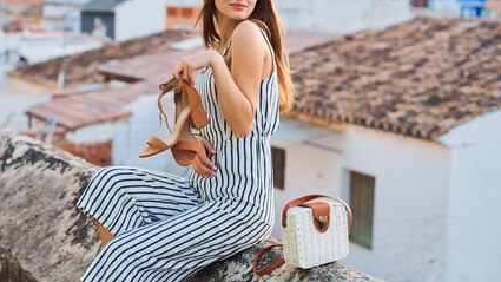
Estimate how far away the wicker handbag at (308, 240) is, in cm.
229.3
